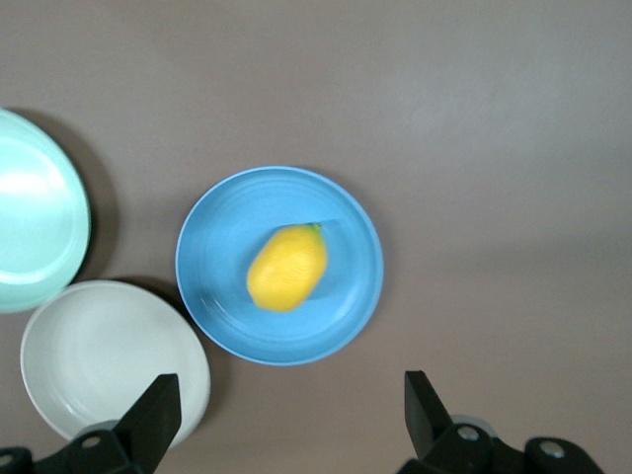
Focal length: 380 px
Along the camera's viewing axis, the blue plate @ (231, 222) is 36cm out.
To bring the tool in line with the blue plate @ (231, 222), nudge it left.
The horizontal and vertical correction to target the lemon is 1cm left and 2cm up.
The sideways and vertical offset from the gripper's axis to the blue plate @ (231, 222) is 7cm left and 5cm up.
